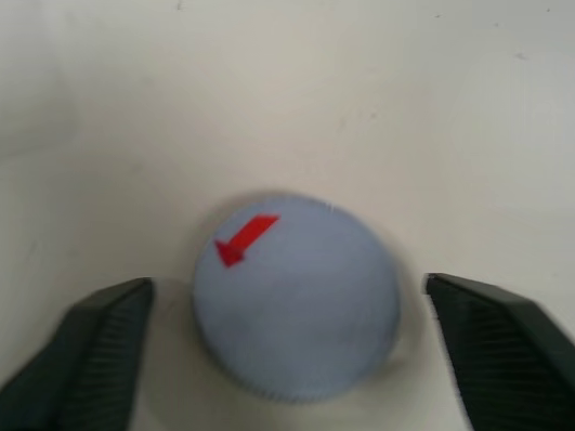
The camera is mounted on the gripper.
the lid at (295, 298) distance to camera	9.4 centimeters
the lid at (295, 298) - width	4.8 centimeters
